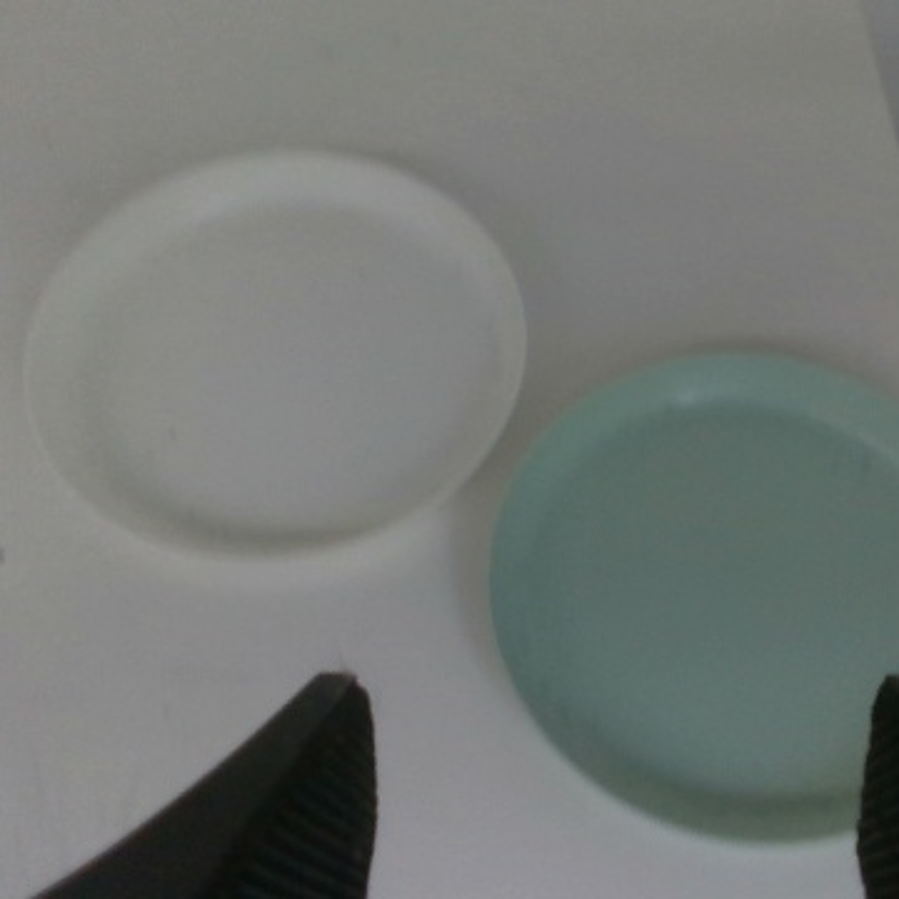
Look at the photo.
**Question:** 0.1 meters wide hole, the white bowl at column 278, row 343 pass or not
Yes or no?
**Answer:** No

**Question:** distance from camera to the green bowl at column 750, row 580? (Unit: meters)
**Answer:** 0.417 meters

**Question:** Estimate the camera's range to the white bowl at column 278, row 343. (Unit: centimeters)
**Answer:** 45.6 centimeters

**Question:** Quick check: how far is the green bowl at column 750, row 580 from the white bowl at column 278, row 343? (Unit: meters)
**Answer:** 0.209 meters

